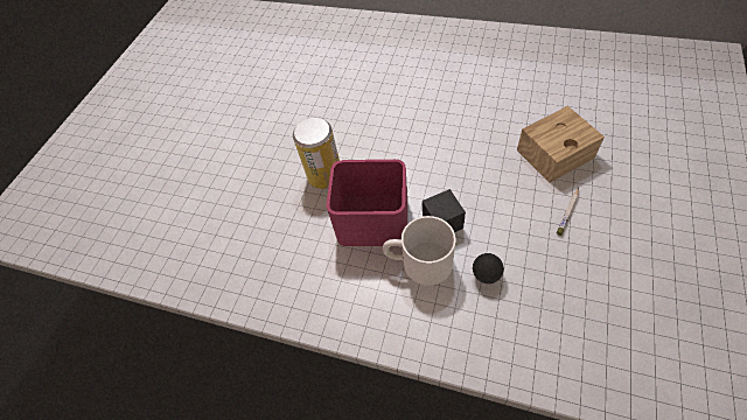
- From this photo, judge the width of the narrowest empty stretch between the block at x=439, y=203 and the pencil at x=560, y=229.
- 14.7 cm.
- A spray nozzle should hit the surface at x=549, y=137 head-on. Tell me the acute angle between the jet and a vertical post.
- 0 deg.
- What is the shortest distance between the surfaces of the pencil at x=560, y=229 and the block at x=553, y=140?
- 3.6 cm.
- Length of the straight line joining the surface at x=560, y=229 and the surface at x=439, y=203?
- 19.9 cm.
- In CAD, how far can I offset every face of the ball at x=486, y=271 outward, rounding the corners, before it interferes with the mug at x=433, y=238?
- 3.0 cm.
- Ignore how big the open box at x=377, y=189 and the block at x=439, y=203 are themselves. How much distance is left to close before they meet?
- 2.5 cm.
